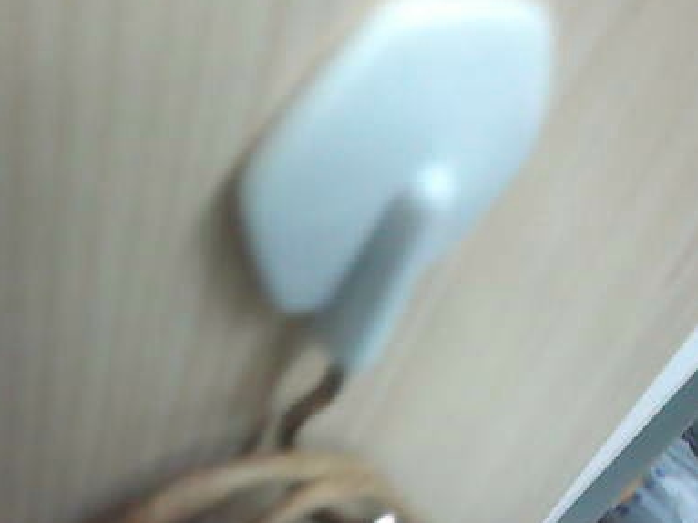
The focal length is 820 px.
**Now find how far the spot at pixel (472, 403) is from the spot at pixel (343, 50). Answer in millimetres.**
Approx. 79 mm.

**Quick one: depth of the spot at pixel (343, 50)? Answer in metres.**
Approx. 0.056 m.

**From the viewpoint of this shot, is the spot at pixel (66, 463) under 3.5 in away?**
Yes.

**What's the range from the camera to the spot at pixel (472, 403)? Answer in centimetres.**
Approx. 12.4 cm.

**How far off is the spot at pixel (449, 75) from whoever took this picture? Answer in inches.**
Approx. 2.4 in.

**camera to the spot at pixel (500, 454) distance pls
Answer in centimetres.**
Approx. 15.1 cm.

